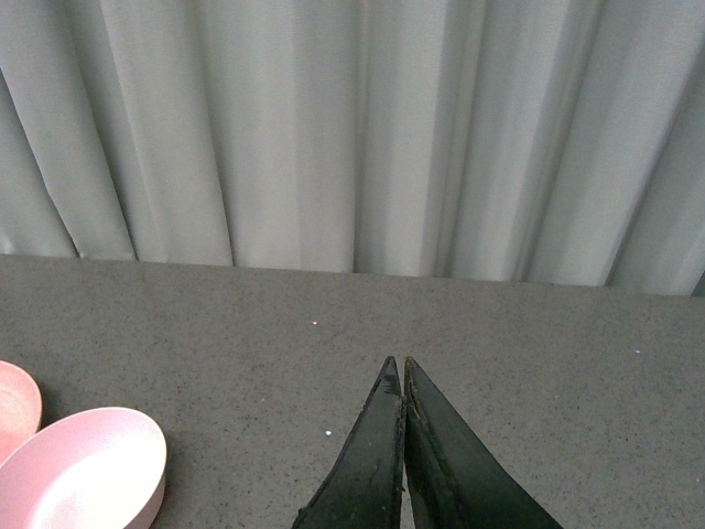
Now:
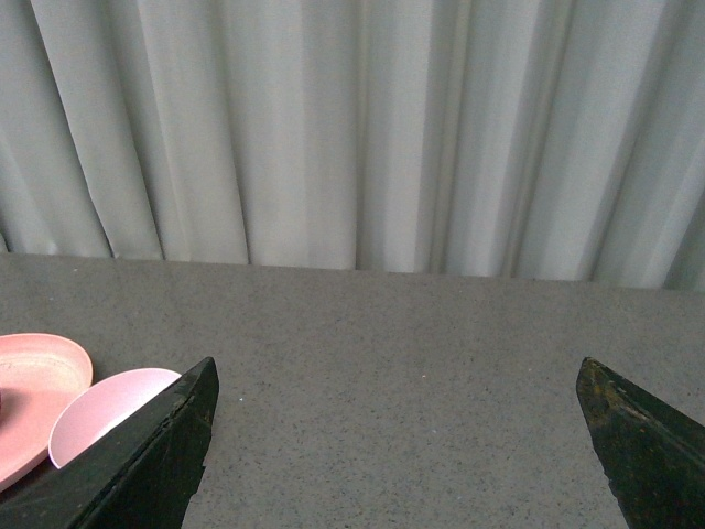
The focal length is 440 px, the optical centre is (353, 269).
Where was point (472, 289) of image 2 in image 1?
[484, 296]
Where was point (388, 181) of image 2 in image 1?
[391, 174]
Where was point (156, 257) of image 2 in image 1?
[128, 257]
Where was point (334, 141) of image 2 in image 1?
[330, 128]
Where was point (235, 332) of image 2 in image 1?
[216, 350]
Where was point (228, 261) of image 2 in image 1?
[210, 263]
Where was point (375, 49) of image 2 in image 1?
[379, 18]
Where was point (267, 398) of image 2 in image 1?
[253, 436]
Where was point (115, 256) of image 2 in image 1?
[80, 256]
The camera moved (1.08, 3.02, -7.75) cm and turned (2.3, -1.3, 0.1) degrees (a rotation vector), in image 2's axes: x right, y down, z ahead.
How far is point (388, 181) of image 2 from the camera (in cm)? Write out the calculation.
Match in image 1: (391, 174)
Lens distortion: small
Without the rotation = (391, 174) rotated by (-2.3, 1.3, -0.1) degrees = (401, 192)
Parallax in x = 401 - 388 = 13 px
Pixels from centre = 401 - 353 = 48 px
Depth = (focal length * move right - pixels from centre * move ahead) / parallax = (440 * 1.08 - 48 * (-7.75)) / 13 = (475.2 - (-372)) / 13 = 847.2 / 13 = 65.2 cm
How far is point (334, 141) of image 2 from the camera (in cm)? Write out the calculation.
Match in image 1: (330, 128)
Lens distortion: small
Without the rotation = (330, 128) rotated by (-2.3, 1.3, -0.1) degrees = (340, 147)
Parallax in x = 340 - 334 = 6 px, too small to triangulate
Depth ≈ 61.2 cm
